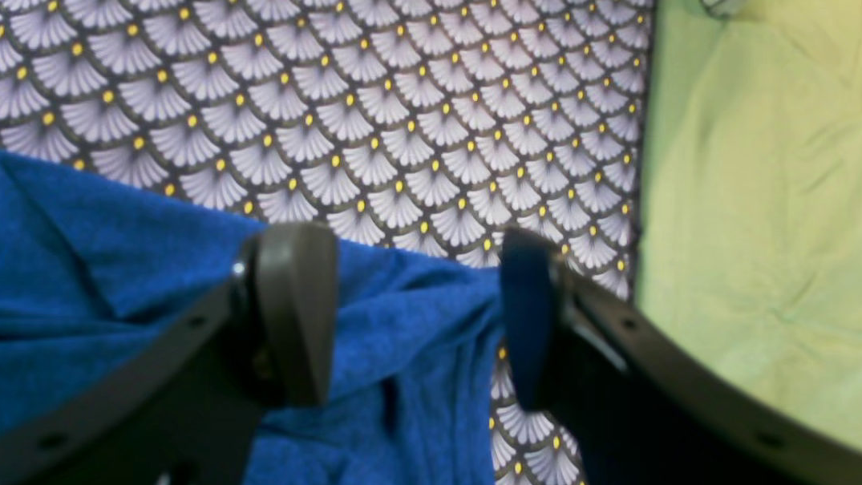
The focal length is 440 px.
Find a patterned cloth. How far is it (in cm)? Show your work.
Location: (382, 103)
Edge pixels: (7, 148), (638, 148)
Size in the image = 638 - 7 = 631 px
Actual size ≈ 36.6 cm
Distance = focal length * actual size / size in the image = 440 * 36.6 / 631 = 25.5 cm
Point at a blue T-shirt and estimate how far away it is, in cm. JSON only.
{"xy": [22, 264], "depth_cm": 18.2}
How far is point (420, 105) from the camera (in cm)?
26.9
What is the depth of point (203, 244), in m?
0.211
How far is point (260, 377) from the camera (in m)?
0.090
